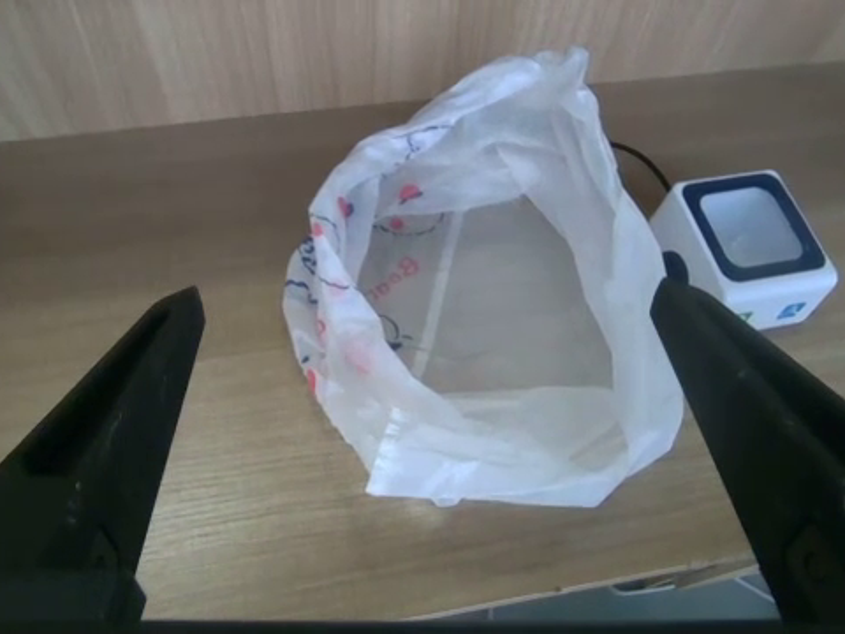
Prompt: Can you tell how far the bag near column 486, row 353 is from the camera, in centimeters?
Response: 42.6cm, roughly.

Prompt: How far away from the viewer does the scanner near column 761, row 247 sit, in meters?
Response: The camera is 0.415m from the scanner near column 761, row 247.

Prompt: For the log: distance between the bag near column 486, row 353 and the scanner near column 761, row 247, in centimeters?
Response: That's roughly 21.2cm.

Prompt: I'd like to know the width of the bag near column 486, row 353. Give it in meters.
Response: I'd say 0.240m.

